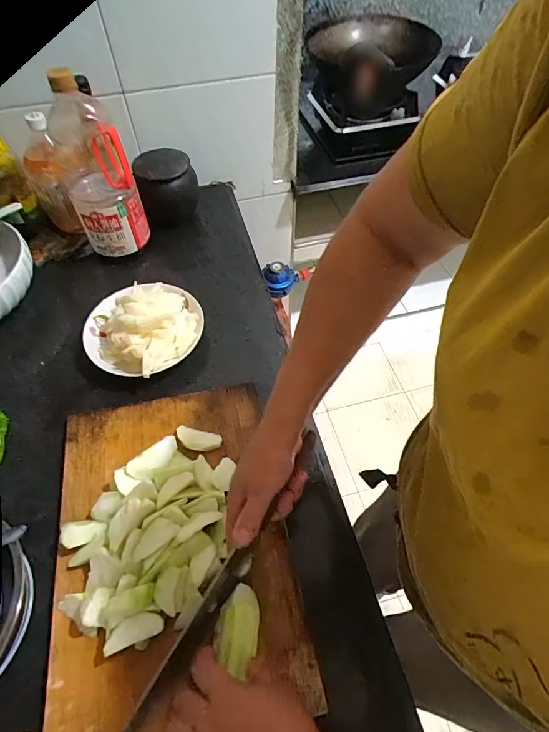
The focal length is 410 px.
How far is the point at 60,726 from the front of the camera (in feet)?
1.248

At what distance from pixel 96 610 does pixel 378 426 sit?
1.144 metres

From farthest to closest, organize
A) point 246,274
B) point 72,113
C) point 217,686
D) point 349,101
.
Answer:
point 349,101 > point 246,274 > point 72,113 > point 217,686

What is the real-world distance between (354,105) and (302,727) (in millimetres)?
1298

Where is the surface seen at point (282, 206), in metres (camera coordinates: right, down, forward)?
(0.019, -0.384, 0.981)

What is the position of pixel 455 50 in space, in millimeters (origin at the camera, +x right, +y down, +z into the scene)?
(531, -928, 1198)

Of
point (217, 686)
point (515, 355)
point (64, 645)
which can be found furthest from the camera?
point (64, 645)

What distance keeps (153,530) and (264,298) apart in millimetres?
426

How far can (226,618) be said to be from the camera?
398 millimetres

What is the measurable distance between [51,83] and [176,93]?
233 millimetres

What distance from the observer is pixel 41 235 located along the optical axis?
0.797m

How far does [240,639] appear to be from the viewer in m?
0.391

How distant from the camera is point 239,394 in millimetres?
574

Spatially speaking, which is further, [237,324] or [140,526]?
[237,324]

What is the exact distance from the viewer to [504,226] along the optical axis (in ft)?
0.703

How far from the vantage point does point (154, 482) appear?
0.486 meters

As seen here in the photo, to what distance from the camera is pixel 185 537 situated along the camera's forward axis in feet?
1.448

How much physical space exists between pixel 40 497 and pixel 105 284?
397mm

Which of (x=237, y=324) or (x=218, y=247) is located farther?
(x=218, y=247)

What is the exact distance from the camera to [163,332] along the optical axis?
594mm

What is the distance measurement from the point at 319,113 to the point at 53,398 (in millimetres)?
975

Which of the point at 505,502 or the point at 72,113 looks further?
the point at 72,113

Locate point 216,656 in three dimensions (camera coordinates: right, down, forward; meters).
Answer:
(-0.053, 0.267, 0.374)
